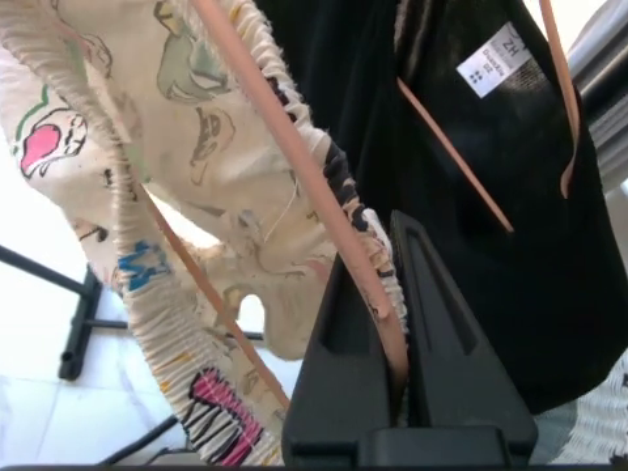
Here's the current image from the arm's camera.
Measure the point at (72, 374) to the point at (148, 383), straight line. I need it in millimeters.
about 157 mm
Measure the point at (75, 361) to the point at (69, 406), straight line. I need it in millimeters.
about 100 mm
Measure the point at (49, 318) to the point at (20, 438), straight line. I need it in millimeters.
about 255 mm
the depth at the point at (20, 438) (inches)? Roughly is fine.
about 37 in
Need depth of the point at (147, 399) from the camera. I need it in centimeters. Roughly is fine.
about 99 cm
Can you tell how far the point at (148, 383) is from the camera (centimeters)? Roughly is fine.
about 100 cm
